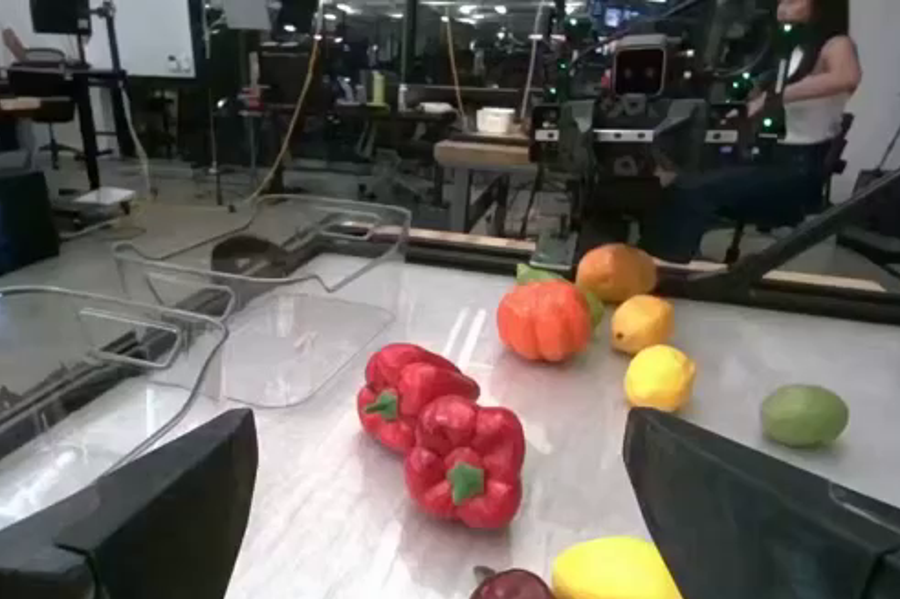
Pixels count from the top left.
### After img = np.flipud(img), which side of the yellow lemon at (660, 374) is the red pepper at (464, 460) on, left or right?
left

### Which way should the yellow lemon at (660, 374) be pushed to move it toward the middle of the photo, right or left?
left

